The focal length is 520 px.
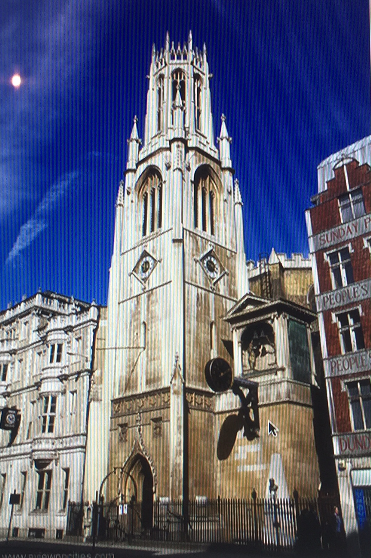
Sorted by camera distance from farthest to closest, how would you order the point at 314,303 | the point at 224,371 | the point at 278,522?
1. the point at 314,303
2. the point at 224,371
3. the point at 278,522

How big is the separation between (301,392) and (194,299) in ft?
37.2

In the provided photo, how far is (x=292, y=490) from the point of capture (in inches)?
1220

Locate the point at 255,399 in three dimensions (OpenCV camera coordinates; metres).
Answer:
(4.71, 8.15, 34.91)

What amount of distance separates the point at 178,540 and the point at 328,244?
1922 centimetres

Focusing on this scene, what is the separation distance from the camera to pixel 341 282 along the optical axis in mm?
29234

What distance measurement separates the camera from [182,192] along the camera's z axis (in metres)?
44.5

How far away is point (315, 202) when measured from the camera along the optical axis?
106 feet

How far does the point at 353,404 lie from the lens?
26734 millimetres

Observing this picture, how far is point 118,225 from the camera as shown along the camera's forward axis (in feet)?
163

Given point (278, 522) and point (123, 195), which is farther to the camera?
point (123, 195)

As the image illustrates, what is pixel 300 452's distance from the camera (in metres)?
32.4

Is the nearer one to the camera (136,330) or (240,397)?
(240,397)

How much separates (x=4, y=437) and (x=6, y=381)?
584 centimetres

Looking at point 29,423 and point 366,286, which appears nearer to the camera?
point 366,286

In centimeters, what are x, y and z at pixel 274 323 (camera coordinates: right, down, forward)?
(627, 314, 3641)

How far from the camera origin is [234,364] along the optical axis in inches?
1510

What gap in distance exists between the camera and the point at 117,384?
4234 cm

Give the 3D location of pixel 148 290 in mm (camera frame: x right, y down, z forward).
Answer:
(-3042, 984, 43000)

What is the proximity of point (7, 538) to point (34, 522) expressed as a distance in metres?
11.1

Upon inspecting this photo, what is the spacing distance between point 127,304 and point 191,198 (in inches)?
428

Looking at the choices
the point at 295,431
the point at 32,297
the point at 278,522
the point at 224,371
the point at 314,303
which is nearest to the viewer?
the point at 278,522

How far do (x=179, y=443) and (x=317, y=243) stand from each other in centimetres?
1601
